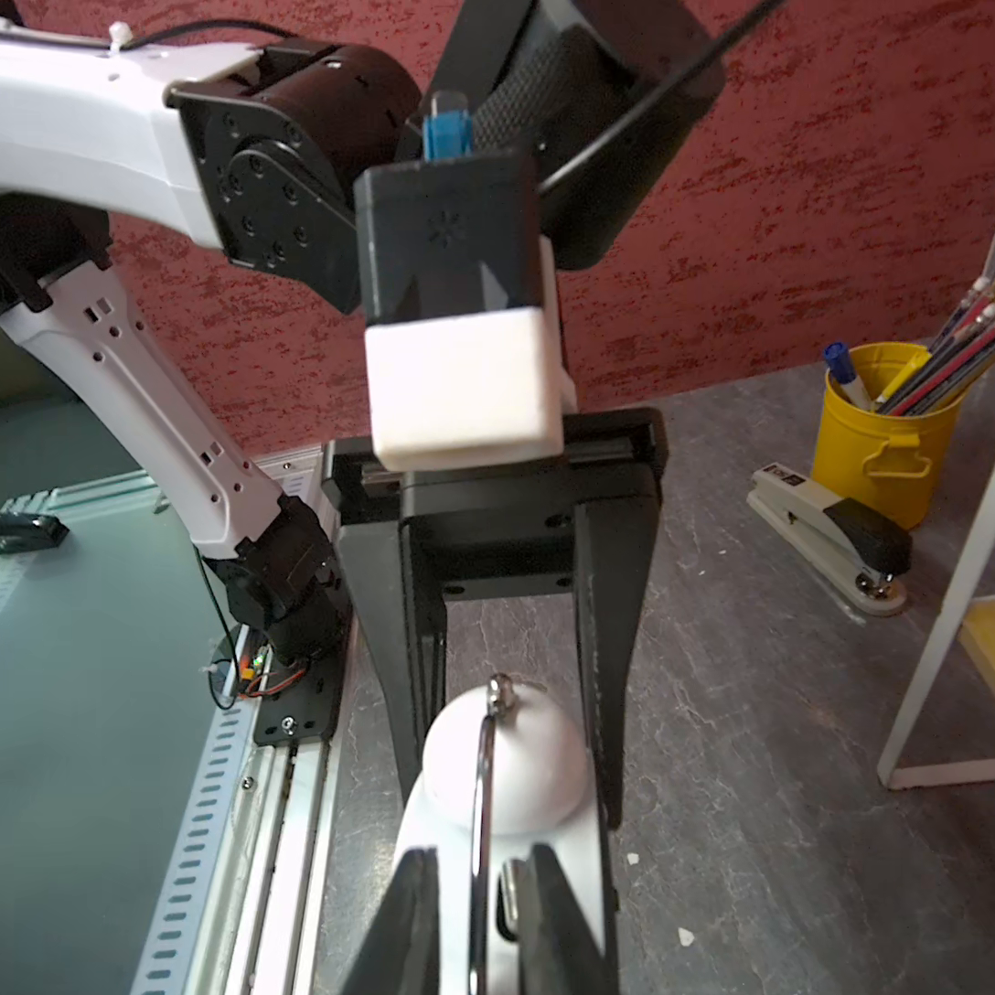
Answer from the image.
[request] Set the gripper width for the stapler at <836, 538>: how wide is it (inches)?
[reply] 2.4
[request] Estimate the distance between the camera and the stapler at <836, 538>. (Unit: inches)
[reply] 18.9
